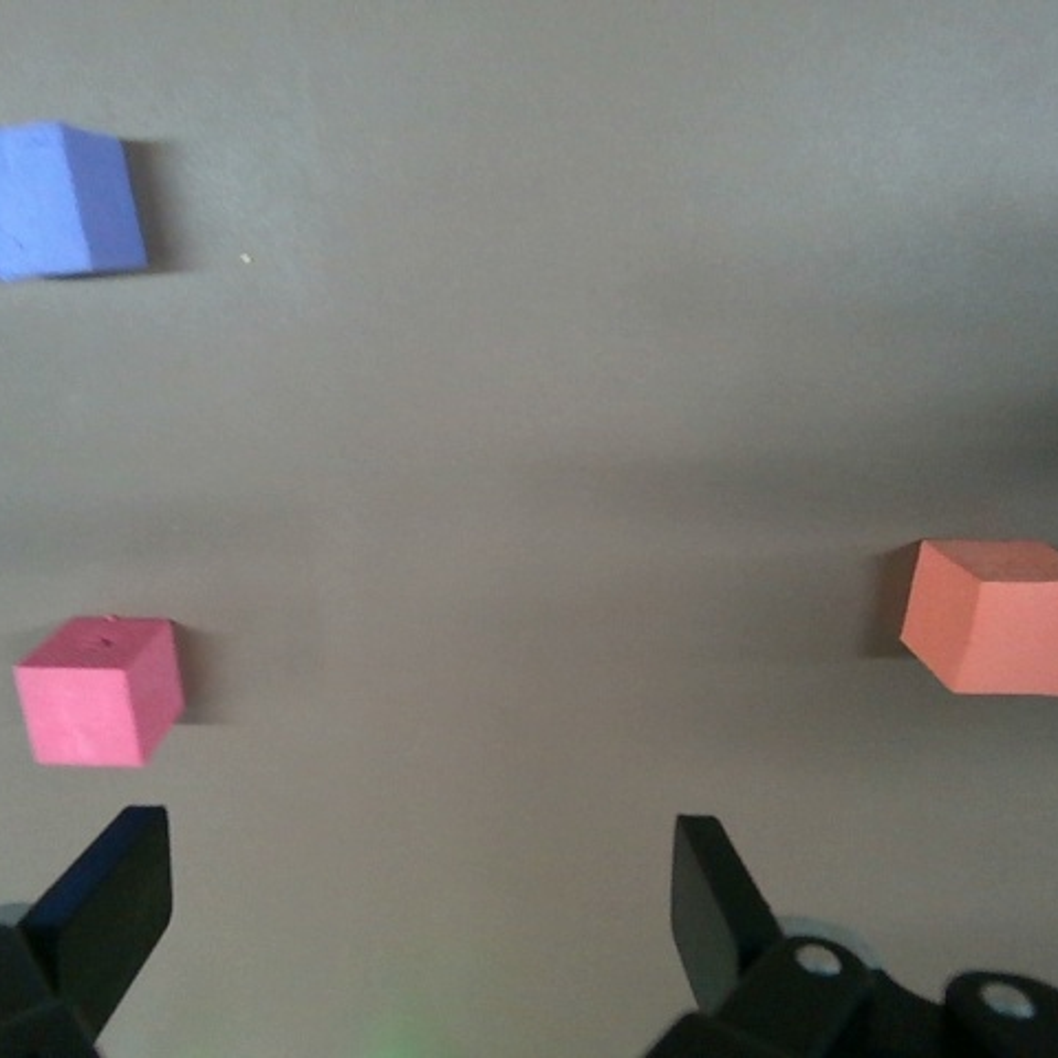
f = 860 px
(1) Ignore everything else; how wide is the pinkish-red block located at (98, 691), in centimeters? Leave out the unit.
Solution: 8.7
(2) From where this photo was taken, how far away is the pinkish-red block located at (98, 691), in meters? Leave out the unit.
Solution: 0.439
